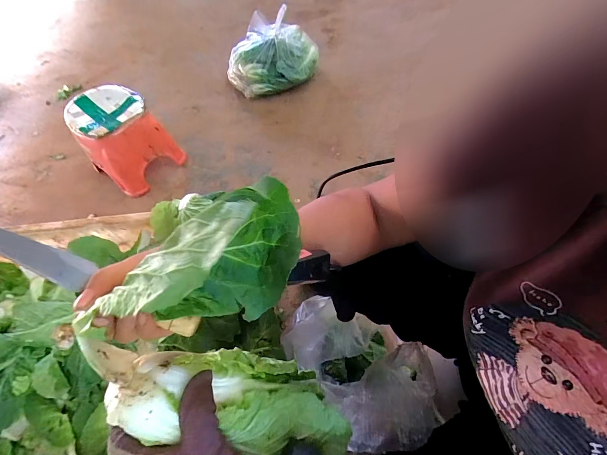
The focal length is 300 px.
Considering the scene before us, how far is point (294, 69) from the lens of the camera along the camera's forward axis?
4.042 ft

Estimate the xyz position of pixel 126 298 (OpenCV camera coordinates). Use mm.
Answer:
(-114, 46, 192)

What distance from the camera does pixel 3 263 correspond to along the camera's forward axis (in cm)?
64.4

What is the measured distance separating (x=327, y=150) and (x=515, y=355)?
997 mm

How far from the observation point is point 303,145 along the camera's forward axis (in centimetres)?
116.4

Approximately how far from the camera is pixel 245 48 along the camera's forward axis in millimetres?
1259

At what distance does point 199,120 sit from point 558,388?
4.537ft

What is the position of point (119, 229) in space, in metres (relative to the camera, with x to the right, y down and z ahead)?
(-0.368, 0.003, 0.597)

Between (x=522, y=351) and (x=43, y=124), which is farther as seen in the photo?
(x=43, y=124)

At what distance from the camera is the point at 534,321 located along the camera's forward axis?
0.24 metres

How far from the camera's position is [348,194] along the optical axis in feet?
1.20

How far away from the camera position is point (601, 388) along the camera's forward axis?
0.659 feet

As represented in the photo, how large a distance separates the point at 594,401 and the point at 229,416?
268 millimetres

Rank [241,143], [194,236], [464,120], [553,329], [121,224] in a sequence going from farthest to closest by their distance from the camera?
1. [464,120]
2. [241,143]
3. [121,224]
4. [553,329]
5. [194,236]

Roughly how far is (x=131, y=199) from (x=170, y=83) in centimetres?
63.1

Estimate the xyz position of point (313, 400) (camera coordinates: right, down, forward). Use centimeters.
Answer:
(0.9, 16.6, 28.6)

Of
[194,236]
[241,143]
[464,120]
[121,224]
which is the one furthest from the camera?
[464,120]

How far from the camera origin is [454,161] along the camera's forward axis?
1.30 metres

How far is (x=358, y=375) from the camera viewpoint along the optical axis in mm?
648

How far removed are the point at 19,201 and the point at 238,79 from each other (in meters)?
0.95

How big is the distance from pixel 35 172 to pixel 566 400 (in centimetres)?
161.0

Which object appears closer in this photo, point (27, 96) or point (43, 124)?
point (43, 124)
